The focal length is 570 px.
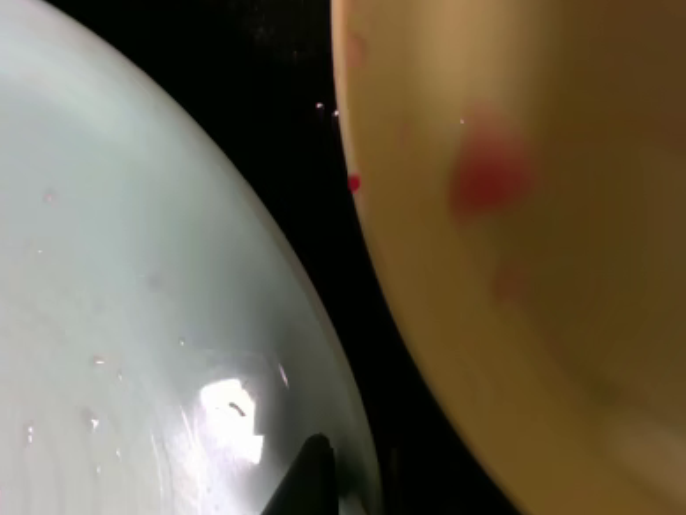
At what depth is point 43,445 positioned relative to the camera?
0.10 meters

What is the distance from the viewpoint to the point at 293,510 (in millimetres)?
67

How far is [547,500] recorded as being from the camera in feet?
0.26

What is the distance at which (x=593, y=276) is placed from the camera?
8.4 centimetres

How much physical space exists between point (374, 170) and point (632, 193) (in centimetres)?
3.7

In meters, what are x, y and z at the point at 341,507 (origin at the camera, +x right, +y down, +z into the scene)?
(0.000, 0.039, 0.088)

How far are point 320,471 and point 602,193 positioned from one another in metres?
0.06

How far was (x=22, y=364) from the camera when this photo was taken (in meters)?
0.10

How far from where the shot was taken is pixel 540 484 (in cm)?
8.1

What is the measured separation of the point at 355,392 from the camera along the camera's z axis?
88 millimetres

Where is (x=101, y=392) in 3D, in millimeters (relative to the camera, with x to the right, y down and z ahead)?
(-42, 24, 99)

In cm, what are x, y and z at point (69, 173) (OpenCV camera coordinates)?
(-4.4, -1.4, 9.3)

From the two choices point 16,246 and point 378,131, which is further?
point 16,246

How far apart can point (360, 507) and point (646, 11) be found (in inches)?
3.24

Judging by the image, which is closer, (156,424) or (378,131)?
(378,131)

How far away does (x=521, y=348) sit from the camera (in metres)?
0.08

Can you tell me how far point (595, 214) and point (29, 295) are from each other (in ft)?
0.30

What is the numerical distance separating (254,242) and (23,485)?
6.5cm

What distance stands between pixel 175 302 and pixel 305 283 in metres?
0.02

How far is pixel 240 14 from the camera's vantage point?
0.09m
